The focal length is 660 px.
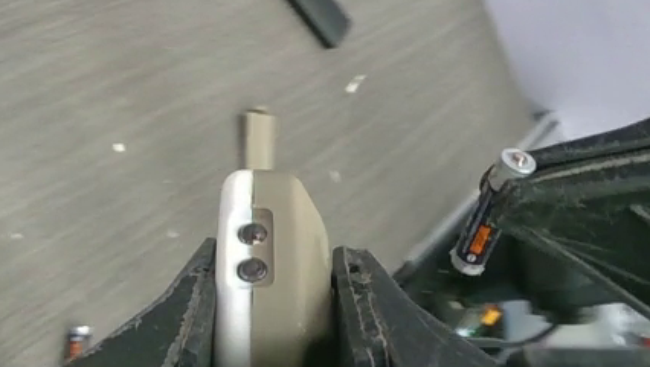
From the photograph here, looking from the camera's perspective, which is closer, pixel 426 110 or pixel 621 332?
pixel 621 332

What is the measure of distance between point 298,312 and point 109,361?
37mm

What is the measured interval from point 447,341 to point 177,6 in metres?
0.396

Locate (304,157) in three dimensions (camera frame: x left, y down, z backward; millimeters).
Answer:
(16, -20, -501)

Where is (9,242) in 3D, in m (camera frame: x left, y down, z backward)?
(0.163, 0.031, -0.335)

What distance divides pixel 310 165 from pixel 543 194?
0.337 m

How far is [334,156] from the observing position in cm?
52.6

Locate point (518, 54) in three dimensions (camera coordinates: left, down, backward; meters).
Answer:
(-0.230, -0.155, -0.792)

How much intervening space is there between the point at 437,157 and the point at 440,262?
106 mm

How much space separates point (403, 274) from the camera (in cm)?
56.0

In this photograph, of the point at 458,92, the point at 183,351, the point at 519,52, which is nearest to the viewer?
the point at 183,351

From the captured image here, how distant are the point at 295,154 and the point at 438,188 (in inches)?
7.32

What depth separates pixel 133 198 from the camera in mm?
391

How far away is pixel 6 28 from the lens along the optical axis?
352mm

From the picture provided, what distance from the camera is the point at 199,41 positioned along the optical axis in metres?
0.447

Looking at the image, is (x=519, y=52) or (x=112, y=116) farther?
(x=519, y=52)

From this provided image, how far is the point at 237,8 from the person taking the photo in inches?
18.86

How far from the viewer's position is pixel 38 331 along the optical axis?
0.338m

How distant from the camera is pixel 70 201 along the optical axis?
362 millimetres

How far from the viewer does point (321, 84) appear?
53.1 cm

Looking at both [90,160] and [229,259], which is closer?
[229,259]

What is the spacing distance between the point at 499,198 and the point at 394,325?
0.322ft

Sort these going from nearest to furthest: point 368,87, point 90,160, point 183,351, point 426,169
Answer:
point 183,351 → point 90,160 → point 368,87 → point 426,169
